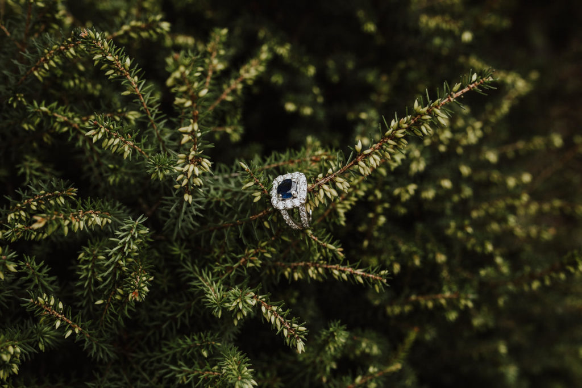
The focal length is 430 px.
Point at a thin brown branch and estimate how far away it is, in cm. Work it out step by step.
Pixel: (393, 134)
Endpoints: (309, 190), (489, 76)
Apparent size = sqrt((489 - 309)^2 + (190 - 76)^2) = 213 px
Real size ≈ 7.1 cm
Distance from the camera = focal length * real size / apparent size = 430 * 7.1 / 213 = 14.3 cm
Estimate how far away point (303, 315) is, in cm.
19.4
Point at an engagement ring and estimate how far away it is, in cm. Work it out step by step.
Pixel: (291, 197)
Endpoints: (285, 174), (299, 228)
Apparent size = sqrt((299 - 285)^2 + (228 - 174)^2) = 56 px
Real size ≈ 1.9 cm
Distance from the camera = focal length * real size / apparent size = 430 * 1.9 / 56 = 14.6 cm
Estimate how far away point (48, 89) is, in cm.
18.6
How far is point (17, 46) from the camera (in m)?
0.17
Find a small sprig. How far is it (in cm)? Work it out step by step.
Pixel: (400, 132)
Endpoints: (310, 190), (489, 72)
Apparent size = sqrt((489 - 310)^2 + (190 - 72)^2) = 214 px
Real size ≈ 7.2 cm
Distance from the camera = focal length * real size / apparent size = 430 * 7.2 / 214 = 14.5 cm
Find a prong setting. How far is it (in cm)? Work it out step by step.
Pixel: (295, 194)
Endpoints: (274, 207), (305, 176)
Apparent size = sqrt((305 - 274)^2 + (207 - 176)^2) = 44 px
Real size ≈ 1.4 cm
Distance from the camera = focal length * real size / apparent size = 430 * 1.4 / 44 = 13.7 cm
